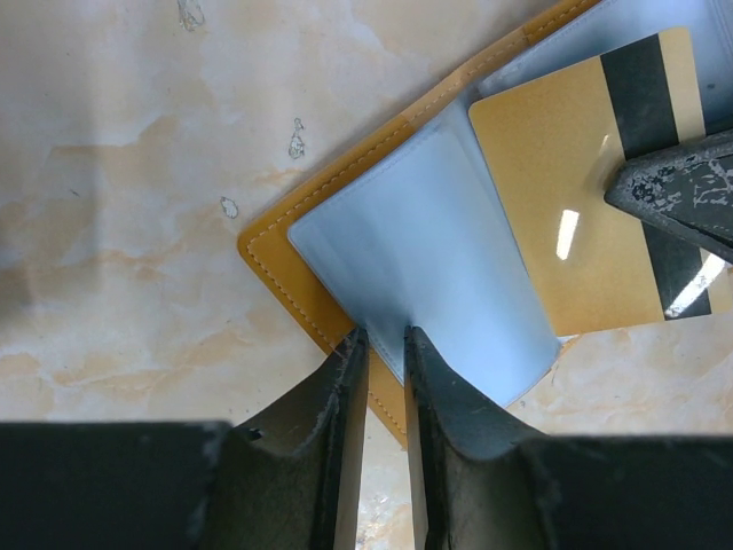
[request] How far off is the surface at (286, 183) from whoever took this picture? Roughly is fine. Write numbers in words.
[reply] fourteen centimetres
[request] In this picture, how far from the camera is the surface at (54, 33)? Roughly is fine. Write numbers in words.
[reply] eleven centimetres
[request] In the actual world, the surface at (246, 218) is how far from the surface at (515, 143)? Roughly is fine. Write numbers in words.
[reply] eight centimetres
